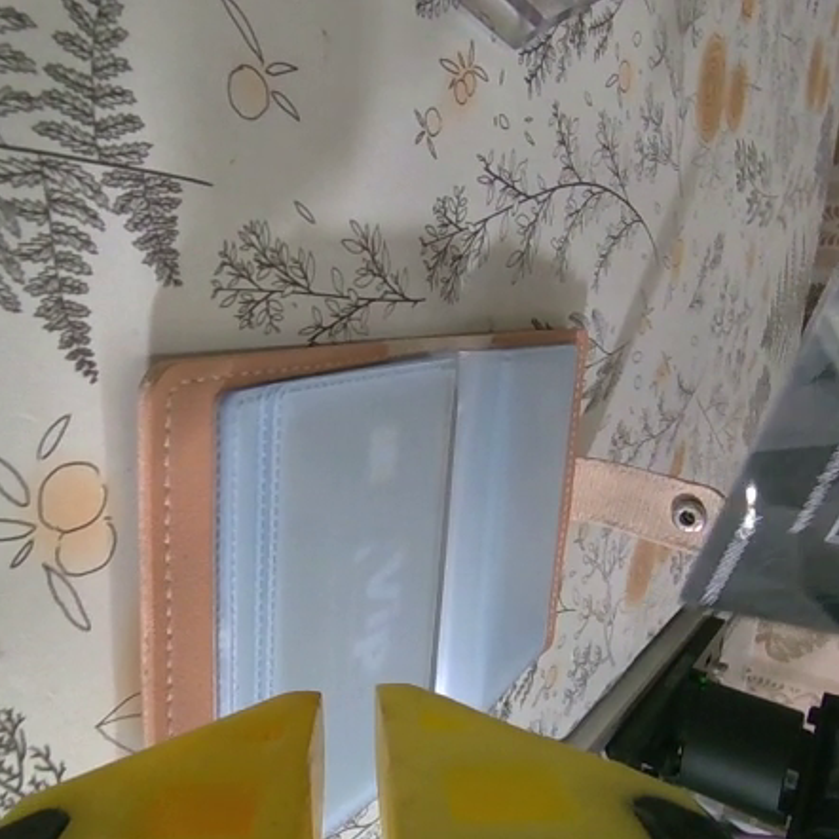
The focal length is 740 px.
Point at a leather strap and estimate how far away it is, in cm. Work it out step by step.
Position in the image: (665, 509)
Endpoints: (636, 534), (652, 473)
Span in pixels = sqrt((652 - 636)**2 + (534 - 473)**2) = 63 px
Physical span ~ 2.0 cm
Distance = focal length * physical span / span in pixels = 740 * 2.0 / 63 = 23.5 cm
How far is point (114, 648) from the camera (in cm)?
11.3
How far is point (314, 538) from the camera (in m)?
0.130
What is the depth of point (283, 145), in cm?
12.1
